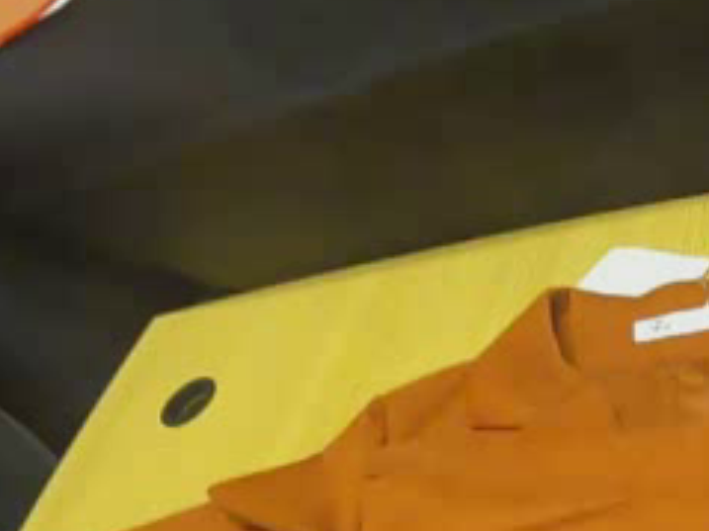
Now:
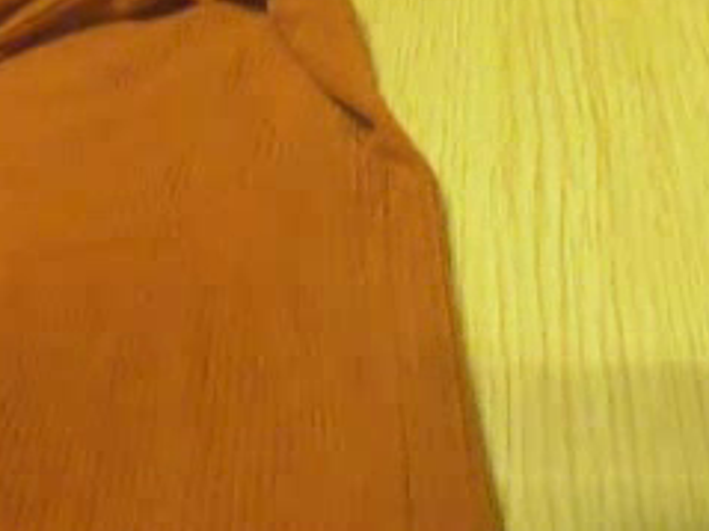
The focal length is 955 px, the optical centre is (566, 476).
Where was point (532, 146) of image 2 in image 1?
out of view
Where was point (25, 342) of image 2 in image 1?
out of view
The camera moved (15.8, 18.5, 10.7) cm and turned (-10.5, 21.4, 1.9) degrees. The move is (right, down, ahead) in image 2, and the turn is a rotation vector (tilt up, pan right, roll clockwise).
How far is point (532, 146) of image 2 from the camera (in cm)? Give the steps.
Match in image 1: out of view, so can't triangulate
Depth ≈ 23.9 cm
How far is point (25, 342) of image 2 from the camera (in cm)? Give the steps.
Match in image 1: out of view, so can't triangulate
Depth ≈ 21.6 cm
